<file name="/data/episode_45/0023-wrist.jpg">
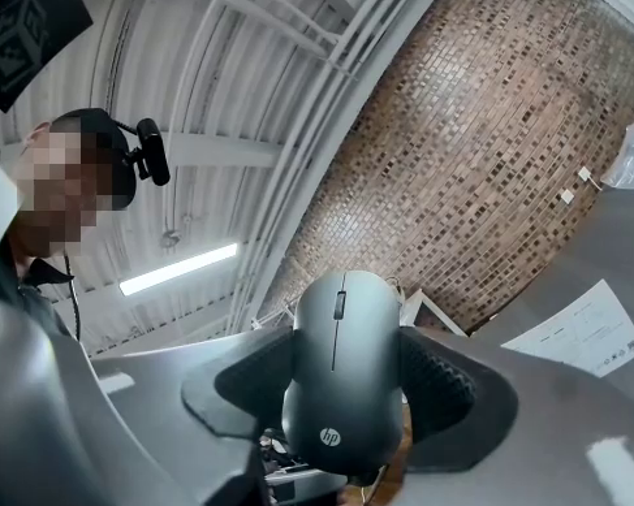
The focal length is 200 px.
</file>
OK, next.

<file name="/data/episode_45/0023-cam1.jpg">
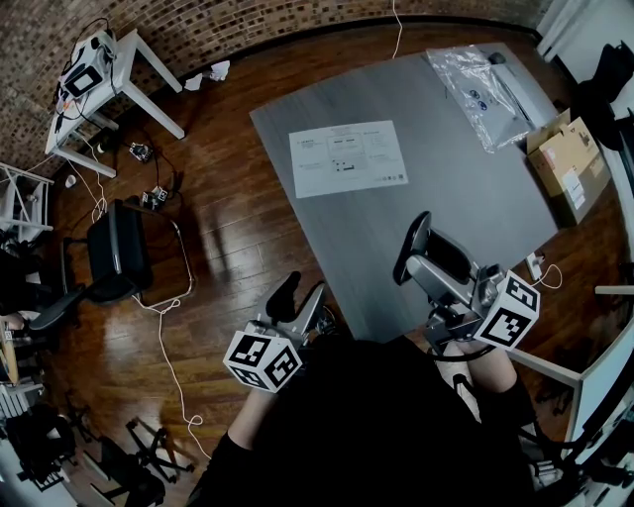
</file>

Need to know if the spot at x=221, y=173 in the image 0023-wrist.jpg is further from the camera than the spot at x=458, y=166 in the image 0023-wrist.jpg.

Yes.

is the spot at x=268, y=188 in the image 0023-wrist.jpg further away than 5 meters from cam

No.

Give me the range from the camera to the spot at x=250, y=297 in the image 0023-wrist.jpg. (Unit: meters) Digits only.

3.98

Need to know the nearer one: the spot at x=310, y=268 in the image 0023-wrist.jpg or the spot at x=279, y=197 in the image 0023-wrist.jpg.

spot at x=279, y=197 in the image 0023-wrist.jpg

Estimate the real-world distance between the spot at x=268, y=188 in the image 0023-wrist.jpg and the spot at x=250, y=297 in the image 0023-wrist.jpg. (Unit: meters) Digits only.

2.64

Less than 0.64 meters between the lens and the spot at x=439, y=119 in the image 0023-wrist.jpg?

No.

